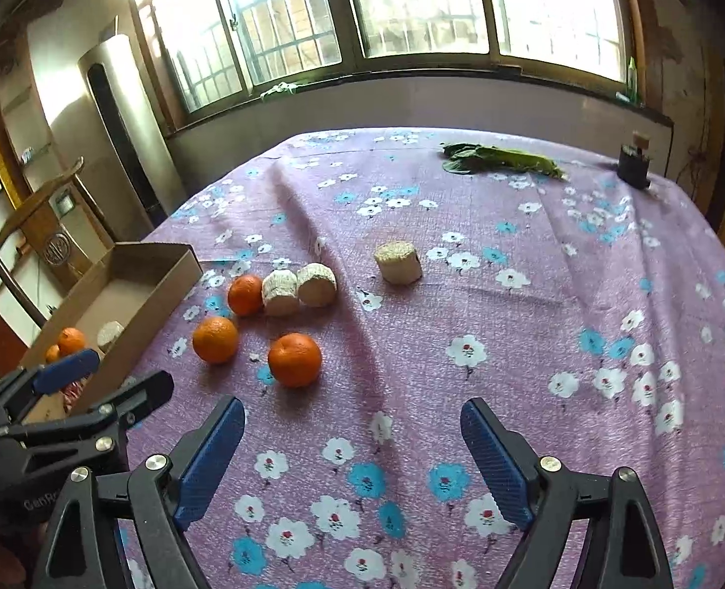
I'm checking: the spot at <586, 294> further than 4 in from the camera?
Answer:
Yes.
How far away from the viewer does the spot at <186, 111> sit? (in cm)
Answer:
156.4 cm.
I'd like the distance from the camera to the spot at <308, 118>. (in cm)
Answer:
125.2 cm.
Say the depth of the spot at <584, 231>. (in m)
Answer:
0.254 m.
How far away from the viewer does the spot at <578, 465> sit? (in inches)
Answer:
4.5 in.
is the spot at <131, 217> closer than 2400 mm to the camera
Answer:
Yes.
